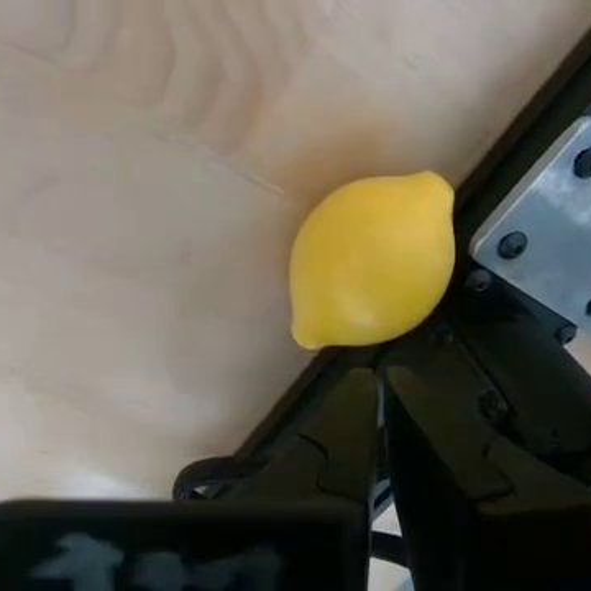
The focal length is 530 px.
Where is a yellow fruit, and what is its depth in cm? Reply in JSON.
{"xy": [373, 255], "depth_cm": 14.7}
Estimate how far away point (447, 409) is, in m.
0.08
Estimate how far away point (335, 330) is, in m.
0.16
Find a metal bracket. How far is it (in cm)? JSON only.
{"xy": [588, 238], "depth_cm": 16.7}
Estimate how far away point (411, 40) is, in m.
0.14
